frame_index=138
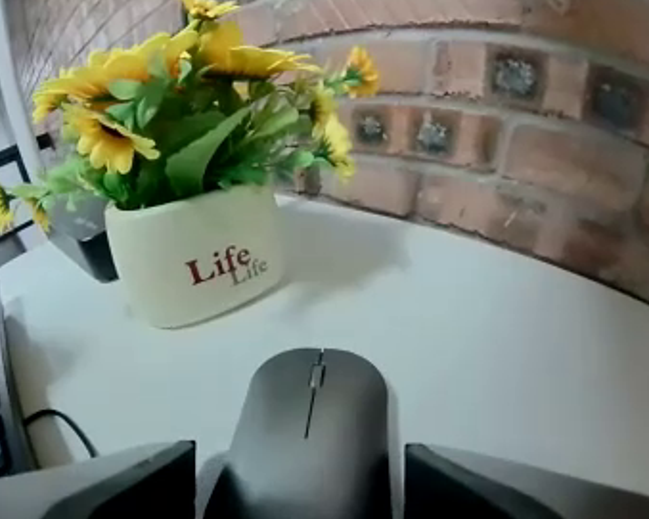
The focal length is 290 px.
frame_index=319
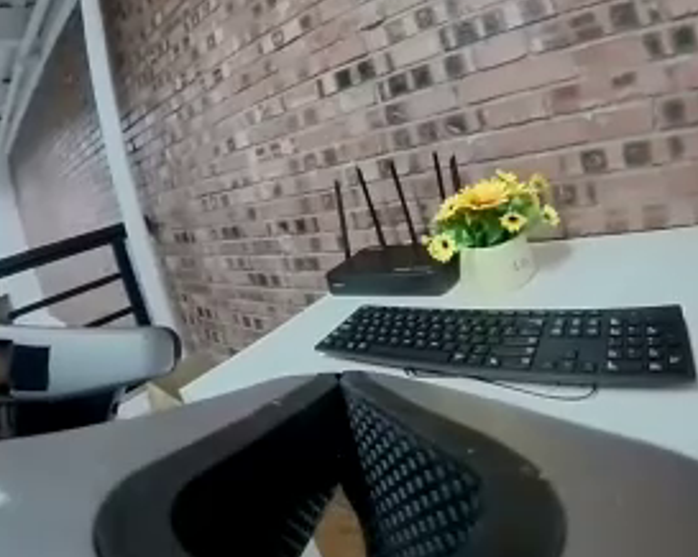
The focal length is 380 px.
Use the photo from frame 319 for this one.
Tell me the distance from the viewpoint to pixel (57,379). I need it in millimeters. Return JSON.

{"estimate_mm": 144}

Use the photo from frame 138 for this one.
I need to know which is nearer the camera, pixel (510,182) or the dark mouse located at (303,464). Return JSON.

{"estimate": "dark mouse located at (303,464)"}

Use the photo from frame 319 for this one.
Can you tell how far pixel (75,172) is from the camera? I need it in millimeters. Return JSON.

{"estimate_mm": 2330}

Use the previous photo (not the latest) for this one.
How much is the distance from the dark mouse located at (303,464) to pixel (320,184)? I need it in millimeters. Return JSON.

{"estimate_mm": 312}

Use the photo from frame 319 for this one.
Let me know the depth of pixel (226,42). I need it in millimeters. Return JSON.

{"estimate_mm": 1036}

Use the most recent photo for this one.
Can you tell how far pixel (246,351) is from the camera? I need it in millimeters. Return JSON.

{"estimate_mm": 637}

